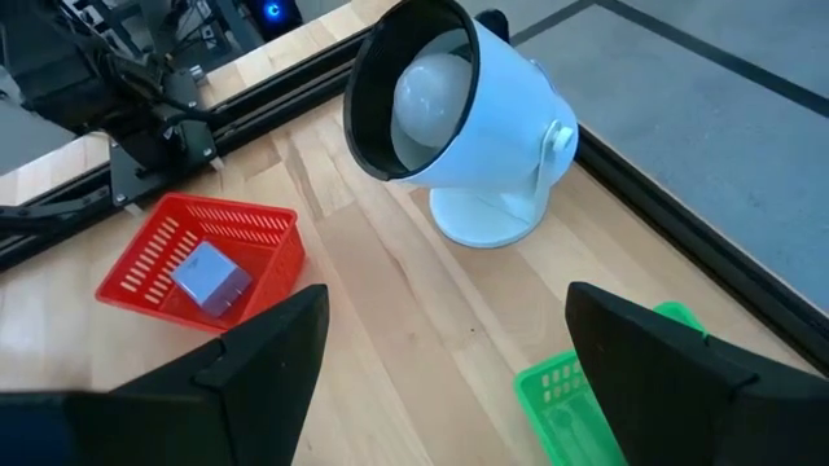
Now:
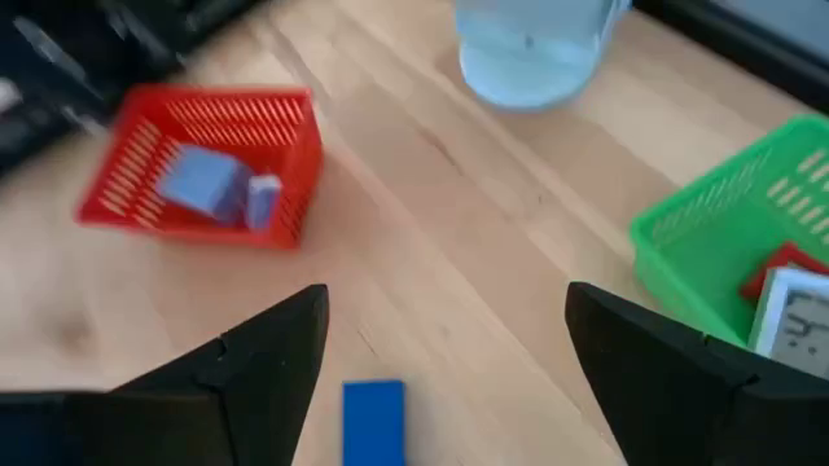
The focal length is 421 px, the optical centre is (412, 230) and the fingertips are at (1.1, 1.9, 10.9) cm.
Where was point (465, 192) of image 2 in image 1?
[412, 312]
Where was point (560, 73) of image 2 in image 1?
[507, 219]
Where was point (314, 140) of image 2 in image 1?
[298, 250]
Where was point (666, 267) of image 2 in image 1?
[539, 425]
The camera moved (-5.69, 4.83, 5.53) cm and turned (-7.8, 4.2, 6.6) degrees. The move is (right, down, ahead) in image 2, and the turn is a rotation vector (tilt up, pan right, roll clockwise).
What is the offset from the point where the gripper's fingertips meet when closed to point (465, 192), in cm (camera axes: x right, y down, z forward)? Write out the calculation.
In image 1: (412, 312)
Lens distortion: small
Corrected for the turn = (412, 312) rotated by (7.8, -4.2, -6.6) degrees = (387, 255)
Parallax in x = 387 - 465 = -78 px
Pixels from centre = 387 - 412 = -25 px
Depth = (focal length * move right - pixels from centre * move ahead) / parallax = (421 * (-5.69) - (-25) * 5.53) / (-78) = (-2395.49 - (-138.25)) / (-78) = -2257.24 / (-78) = 28.9 cm
Right of the camera = (x - centre x) * depth / focal length = (465 - 412) * 28.9 / 421 = 3.6 cm
Down from the camera = (y - centre y) * depth / focal length = (192 - 230) * 28.9 / 421 = -2.6 cm
From the fingertips = (right, down, depth) - fingertips = (3.6, -2.6, 28.9) - (1.1, 1.9, 10.9) = (2.5, -4.5, 18.0) cm
Between the fingers? no
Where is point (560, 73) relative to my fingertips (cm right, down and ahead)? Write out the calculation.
In image 1: (507, 219)
Lens distortion: small
Corrected for the turn = (507, 219) rotated by (7.8, -4.2, -6.6) degrees = (471, 153)
Parallax in x = 471 - 560 = -89 px
Pixels from centre = 471 - 412 = 59 px
Depth = (focal length * move right - pixels from centre * move ahead) / parallax = (421 * (-5.69) - 59 * 5.53) / (-89) = (-2395.49 - 326.27) / (-89) = -2721.76 / (-89) = 30.6 cm
Right of the camera ~ 10.8 cm
Down from the camera ~ -11.6 cm
From the fingertips = (right, down, depth) - fingertips = (10.8, -11.6, 30.6) - (1.1, 1.9, 10.9) = (9.7, -13.5, 19.7) cm
Between the fingers? no
